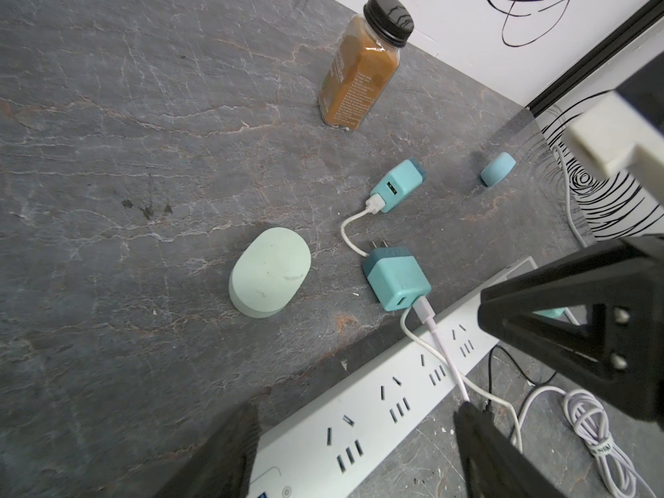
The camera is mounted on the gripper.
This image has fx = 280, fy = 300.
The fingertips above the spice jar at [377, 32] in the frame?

No.

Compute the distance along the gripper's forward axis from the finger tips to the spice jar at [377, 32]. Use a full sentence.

In the pointing direction, the distance still to close between the jaws and the spice jar at [377, 32] is 21.2 centimetres.

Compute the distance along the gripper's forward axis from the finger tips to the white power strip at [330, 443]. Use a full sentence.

In the pointing direction, the distance still to close between the jaws and the white power strip at [330, 443] is 2.8 centimetres.

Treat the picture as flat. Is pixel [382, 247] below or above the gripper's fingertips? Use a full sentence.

Pixel [382, 247] appears above the gripper's fingertips in the picture.

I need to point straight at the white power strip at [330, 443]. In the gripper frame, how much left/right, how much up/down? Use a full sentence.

The alignment correction needed for the white power strip at [330, 443] in the gripper's own frame is 1.3 centimetres left and 6.6 centimetres down.

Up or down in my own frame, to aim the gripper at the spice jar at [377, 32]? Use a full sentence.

For pointing at the spice jar at [377, 32], the required vertical shift in the gripper's frame is up.

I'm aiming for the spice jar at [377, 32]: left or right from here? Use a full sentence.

Aligning the TCP with the spice jar at [377, 32] requires a shift to the right.

